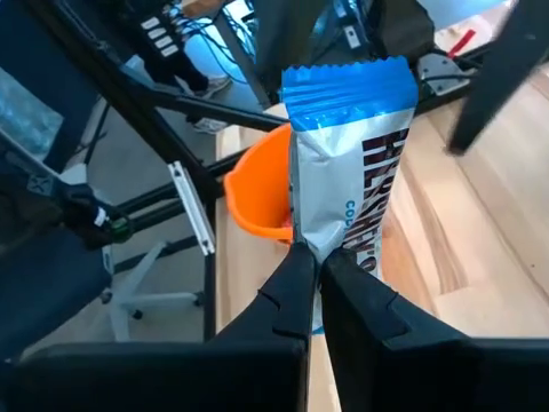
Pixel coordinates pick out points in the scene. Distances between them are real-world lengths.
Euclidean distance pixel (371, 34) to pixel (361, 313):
19.9 inches
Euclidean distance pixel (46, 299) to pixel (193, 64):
54.5 inches
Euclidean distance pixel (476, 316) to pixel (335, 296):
14.3 inches
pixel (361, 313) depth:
2.6 inches
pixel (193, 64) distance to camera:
80.2 inches
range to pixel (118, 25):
66.1 inches
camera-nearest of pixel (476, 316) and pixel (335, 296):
pixel (335, 296)
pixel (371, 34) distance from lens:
19.3 inches
